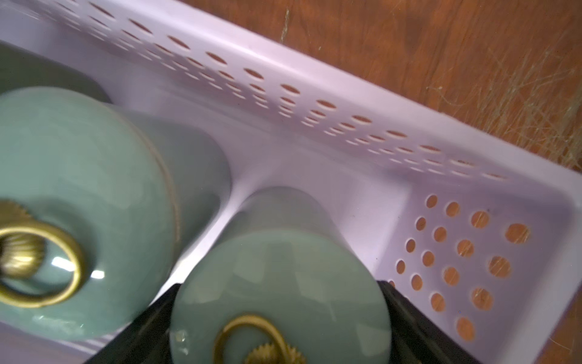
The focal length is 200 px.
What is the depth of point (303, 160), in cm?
14.4
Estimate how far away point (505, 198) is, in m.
0.089
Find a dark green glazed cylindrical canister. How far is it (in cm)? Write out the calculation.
Location: (116, 182)
Endpoints: (115, 107), (115, 329)
Apparent size = 329 − 107 = 222 px
True size ≈ 6.8 cm
Depth = focal length × true size ÷ apparent size = 200 × 6.8 ÷ 222 = 6.1 cm
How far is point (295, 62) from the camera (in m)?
0.066
